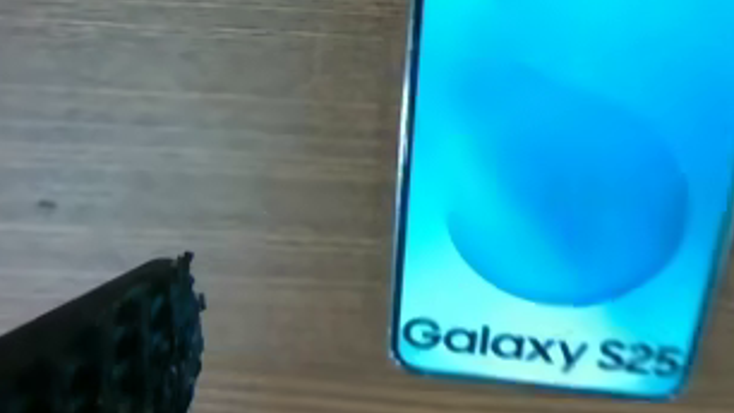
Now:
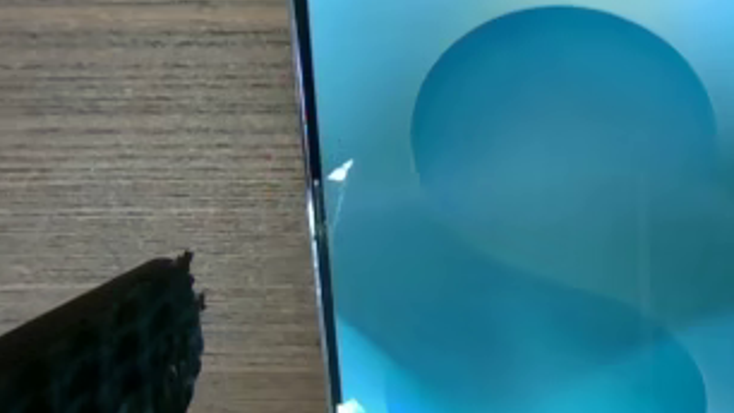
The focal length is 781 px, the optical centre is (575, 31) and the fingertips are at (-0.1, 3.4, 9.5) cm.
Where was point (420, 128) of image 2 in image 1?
out of view
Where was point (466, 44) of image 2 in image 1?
out of view
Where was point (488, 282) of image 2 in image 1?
[536, 95]
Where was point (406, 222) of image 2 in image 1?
[481, 43]
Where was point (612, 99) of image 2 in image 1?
out of view
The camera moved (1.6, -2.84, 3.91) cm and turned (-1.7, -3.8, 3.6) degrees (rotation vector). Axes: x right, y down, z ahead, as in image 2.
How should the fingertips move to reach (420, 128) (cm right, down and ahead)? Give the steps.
Same point in image 1: out of view, so can't triangulate
Depth ≈ 10.5 cm
Right of the camera = (x − centre x) × depth ÷ focal length = (420 − 575) × 10.5 ÷ 781 = -2.1 cm
Down from the camera = (y − centre y) × depth ÷ focal length = (128 − 31) × 10.5 ÷ 781 = 1.3 cm
Offset = (right, down, depth) − fingertips = (-2.1, 1.3, 10.5) − (-0.1, 3.4, 9.5) = (-2.0, -2.1, 1.0) cm
Would the fingertips close on that exact spot? no
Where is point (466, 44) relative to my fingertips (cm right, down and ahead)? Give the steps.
Same point in image 1: out of view, so can't triangulate
Depth ≈ 9.9 cm
Right of the camera = (x − centre x) × depth ÷ focal length = (466 − 575) × 9.9 ÷ 781 = -1.4 cm
Down from the camera = (y − centre y) × depth ÷ focal length = (44 − 31) × 9.9 ÷ 781 = 0.2 cm
Offset = (right, down, depth) − fingertips = (-1.4, 0.2, 9.9) − (-0.1, 3.4, 9.5) = (-1.3, -3.2, 0.4) cm
Would the fingertips close on that exact spot? no
